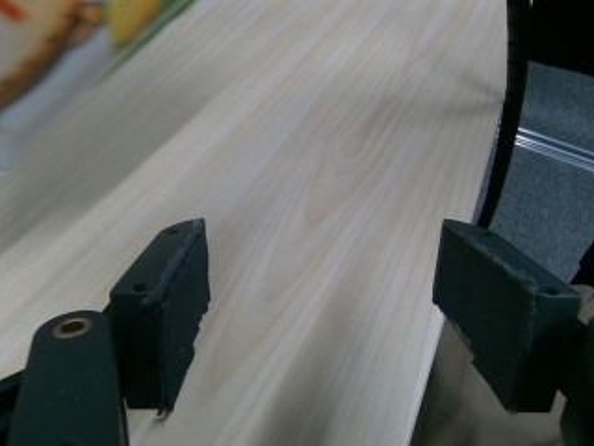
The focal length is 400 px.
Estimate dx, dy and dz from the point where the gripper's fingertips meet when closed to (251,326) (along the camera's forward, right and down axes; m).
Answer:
(0.047, -0.025, 0.034)

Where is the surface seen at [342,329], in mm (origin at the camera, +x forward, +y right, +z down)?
(163, 18, 43)

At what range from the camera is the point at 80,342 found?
0.201 ft

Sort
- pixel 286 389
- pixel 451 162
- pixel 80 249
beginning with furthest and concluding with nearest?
1. pixel 451 162
2. pixel 80 249
3. pixel 286 389

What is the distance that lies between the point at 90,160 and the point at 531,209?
3.822 ft

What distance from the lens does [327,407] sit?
0.145m

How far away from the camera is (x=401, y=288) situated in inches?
6.92

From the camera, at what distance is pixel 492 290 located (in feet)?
0.268

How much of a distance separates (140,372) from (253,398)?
83 millimetres

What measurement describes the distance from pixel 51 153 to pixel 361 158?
0.541 feet

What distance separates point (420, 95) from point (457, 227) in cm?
18.7

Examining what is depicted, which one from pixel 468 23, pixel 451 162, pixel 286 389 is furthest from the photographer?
pixel 468 23

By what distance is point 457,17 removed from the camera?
33.2 cm

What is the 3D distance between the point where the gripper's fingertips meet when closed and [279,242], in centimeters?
7.3

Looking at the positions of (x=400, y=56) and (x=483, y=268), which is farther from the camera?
(x=400, y=56)

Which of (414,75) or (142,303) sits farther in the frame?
(414,75)

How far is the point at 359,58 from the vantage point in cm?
28.3

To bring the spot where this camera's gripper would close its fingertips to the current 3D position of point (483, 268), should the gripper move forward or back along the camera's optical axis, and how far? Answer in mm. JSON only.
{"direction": "back", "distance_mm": 29}

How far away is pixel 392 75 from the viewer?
27.4cm

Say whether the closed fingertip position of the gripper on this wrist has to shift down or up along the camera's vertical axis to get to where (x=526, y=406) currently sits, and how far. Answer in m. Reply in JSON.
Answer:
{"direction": "down", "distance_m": 0.026}

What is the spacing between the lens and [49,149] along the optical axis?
209mm

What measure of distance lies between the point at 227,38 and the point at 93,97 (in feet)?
0.343

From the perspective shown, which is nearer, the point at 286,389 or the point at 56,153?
the point at 286,389

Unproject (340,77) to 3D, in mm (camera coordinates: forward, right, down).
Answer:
(268, 29, -97)

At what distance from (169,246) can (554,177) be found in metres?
1.350

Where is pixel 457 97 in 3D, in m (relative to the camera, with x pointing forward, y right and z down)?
(0.264, 0.105, -0.082)

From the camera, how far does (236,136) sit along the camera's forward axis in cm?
22.6
